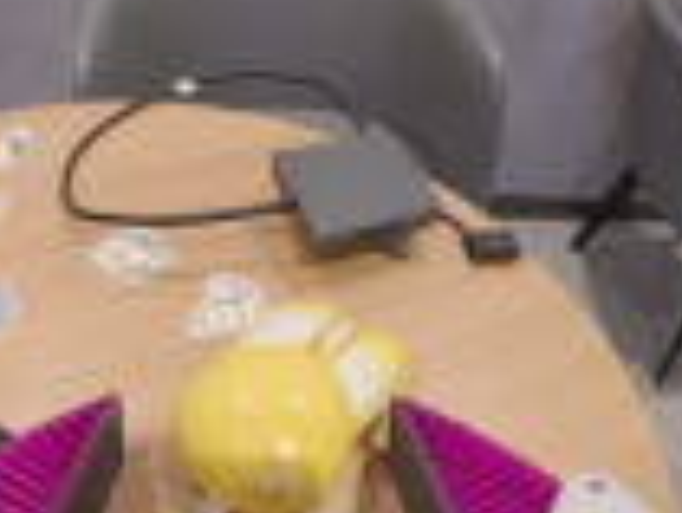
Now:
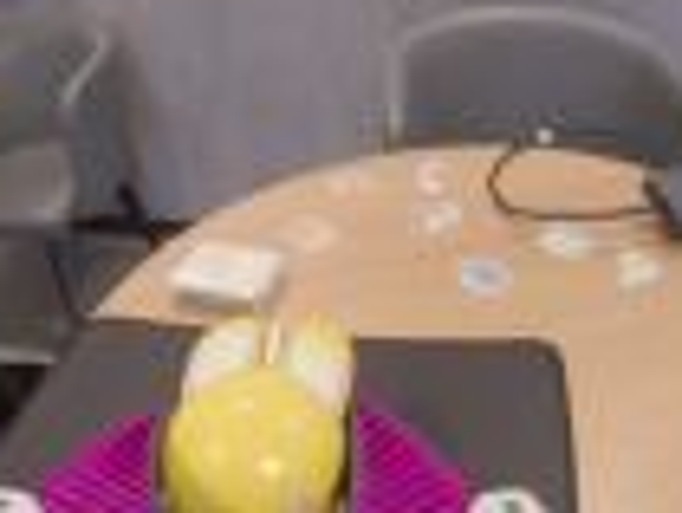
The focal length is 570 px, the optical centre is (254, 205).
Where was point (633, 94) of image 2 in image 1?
[402, 29]
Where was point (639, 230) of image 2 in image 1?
[266, 238]
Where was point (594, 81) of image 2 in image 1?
[357, 13]
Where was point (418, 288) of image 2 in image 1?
out of view
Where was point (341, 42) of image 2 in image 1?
out of view
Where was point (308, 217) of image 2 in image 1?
out of view
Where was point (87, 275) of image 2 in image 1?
out of view
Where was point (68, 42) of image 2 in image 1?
out of view
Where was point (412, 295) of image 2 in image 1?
out of view
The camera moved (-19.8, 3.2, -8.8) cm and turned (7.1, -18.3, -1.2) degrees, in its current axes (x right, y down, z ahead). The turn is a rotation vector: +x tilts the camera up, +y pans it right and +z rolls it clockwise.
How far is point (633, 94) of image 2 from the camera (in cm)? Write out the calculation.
Match in image 1: (402, 29)
Lens distortion: too large to triangulate
Depth ~ 92.5 cm
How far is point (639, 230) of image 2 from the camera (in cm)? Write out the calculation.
Match in image 1: (266, 238)
Lens distortion: too large to triangulate
Depth ~ 35.9 cm
